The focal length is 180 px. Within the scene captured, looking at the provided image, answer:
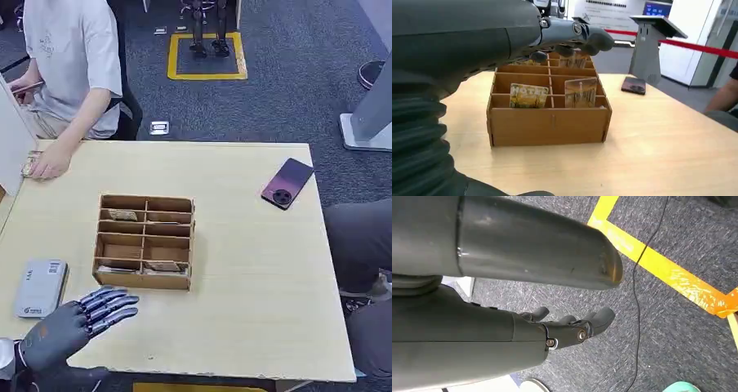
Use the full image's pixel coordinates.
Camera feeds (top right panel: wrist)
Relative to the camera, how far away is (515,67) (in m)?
0.34

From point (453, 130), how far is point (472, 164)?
0.338ft

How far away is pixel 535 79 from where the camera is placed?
34.2 cm

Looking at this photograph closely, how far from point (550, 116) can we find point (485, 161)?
12.0 centimetres

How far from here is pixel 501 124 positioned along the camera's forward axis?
0.932 ft

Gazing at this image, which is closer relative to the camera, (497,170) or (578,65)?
(497,170)

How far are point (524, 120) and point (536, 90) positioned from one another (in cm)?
5.7

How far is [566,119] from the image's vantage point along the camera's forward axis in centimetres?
30.3

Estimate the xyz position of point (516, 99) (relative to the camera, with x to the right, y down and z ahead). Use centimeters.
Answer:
(-8.2, 0.0, 27.5)

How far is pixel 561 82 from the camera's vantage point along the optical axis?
14.06 inches

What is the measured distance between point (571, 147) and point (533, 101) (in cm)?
11.1

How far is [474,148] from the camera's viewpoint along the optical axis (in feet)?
0.95

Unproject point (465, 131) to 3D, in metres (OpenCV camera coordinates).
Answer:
(-0.192, 0.061, 0.326)

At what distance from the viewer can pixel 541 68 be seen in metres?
0.36

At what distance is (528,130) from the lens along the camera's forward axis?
29.8cm
